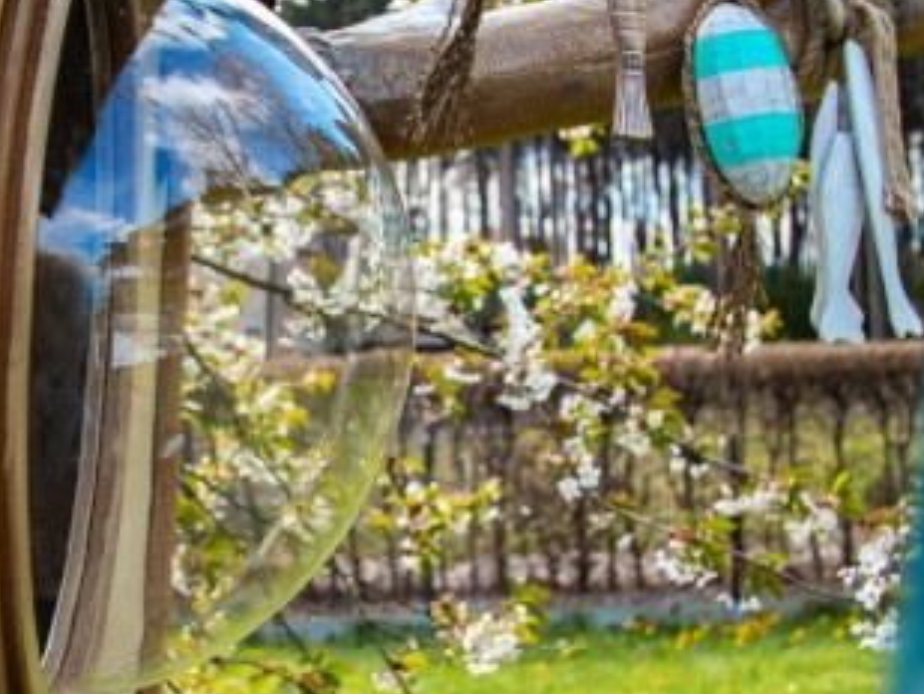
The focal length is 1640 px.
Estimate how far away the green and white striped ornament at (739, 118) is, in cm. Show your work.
Endpoints: (732, 2), (764, 206)
True size ~ 28.3 cm
Size in pixels = sqrt((764 - 732)**2 + (206 - 2)**2) = 206 px
Depth = focal length * true size / size in pixels = 1640 * 28.3 / 206 = 225.3 cm
